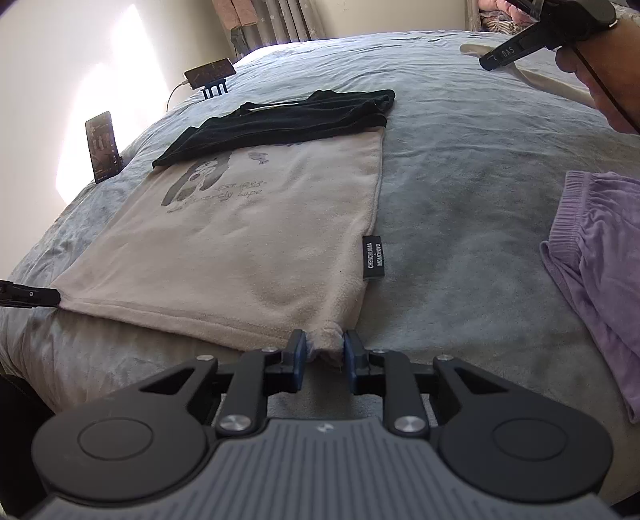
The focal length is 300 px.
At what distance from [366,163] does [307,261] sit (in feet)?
0.437

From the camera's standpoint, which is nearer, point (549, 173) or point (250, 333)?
point (250, 333)

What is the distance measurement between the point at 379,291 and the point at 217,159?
32.2 centimetres

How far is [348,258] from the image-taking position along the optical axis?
0.195 meters

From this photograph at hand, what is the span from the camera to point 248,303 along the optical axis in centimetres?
18.9

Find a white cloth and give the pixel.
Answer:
[552,84]

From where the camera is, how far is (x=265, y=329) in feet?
0.547

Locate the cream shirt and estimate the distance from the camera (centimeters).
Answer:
(248, 240), 23.7 centimeters

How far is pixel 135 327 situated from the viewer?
203 millimetres

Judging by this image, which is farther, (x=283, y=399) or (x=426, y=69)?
(x=426, y=69)

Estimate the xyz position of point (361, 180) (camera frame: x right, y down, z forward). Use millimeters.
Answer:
(35, -77, 261)

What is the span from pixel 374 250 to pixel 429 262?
0.124 ft

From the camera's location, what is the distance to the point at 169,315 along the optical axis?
196mm

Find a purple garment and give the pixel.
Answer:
(600, 260)

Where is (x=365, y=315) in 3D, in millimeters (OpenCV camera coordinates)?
(25, 29, 173)

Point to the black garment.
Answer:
(288, 120)

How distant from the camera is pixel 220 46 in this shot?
1956mm

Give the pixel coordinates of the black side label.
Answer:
(373,256)

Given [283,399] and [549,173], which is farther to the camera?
[549,173]

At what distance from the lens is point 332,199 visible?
250 mm

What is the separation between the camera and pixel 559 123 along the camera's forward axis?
287mm

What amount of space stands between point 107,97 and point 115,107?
0.267ft
